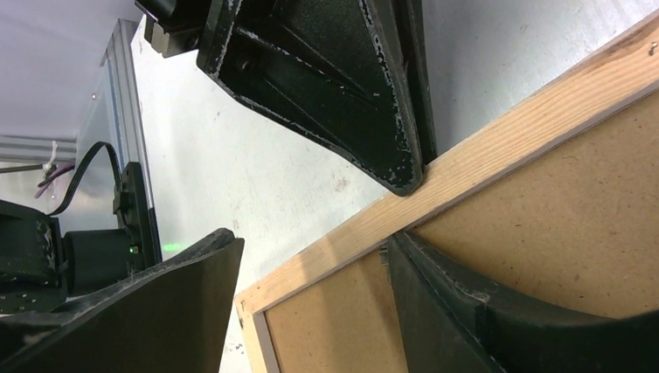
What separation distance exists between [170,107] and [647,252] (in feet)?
1.17

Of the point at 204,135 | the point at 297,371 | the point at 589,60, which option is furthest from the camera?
the point at 204,135

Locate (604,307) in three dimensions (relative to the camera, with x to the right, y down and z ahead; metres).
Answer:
(0.077, 0.034, 0.107)

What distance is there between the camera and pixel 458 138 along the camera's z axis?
148 mm

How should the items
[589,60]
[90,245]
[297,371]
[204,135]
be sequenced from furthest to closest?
1. [90,245]
2. [204,135]
3. [297,371]
4. [589,60]

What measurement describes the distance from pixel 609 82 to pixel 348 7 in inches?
2.83

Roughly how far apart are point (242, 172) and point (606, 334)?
0.776ft

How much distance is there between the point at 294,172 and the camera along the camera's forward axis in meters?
0.22

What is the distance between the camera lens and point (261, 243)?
241 millimetres

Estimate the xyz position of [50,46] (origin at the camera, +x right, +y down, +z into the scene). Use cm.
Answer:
(-35.1, -17.6, 46.4)

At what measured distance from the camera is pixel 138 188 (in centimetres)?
38.8

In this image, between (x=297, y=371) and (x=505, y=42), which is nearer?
(x=505, y=42)

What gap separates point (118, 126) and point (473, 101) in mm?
442

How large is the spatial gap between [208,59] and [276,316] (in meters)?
0.14

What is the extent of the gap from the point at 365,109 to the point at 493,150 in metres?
0.04

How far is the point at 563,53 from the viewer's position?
12.3cm

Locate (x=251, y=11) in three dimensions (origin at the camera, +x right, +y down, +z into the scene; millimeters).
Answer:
(-24, -53, 115)

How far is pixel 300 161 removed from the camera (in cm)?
21.5

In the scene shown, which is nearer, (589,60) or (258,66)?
(589,60)

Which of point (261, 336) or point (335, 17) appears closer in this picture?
point (335, 17)

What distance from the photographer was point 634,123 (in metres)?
0.10

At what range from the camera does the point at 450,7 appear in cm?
15.2

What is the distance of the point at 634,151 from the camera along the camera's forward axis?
10.2 centimetres
